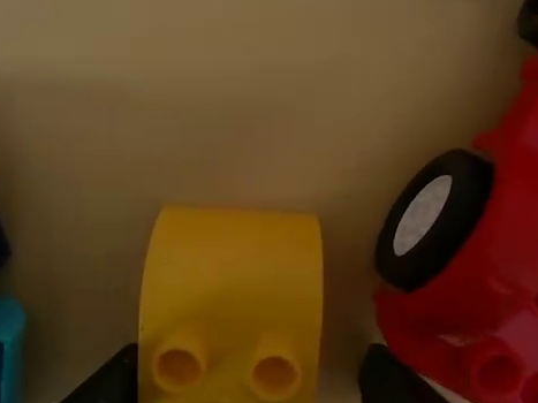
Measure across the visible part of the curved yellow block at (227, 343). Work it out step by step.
Real span ~ 3.1 cm
Opposite edges: (138, 342), (319, 346)
Apparent span = sqrt((319 - 138)**2 + (346 - 342)**2) = 181 px
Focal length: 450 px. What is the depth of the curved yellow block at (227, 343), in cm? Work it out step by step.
Depth = focal length * real span / apparent span = 450 * 3.1 / 181 = 7.7 cm
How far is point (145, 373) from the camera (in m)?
0.08
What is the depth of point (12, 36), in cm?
9.3
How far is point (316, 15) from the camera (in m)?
0.09
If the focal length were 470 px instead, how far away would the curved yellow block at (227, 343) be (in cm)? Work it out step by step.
Depth = focal length * real span / apparent span = 470 * 3.1 / 181 = 8.0 cm
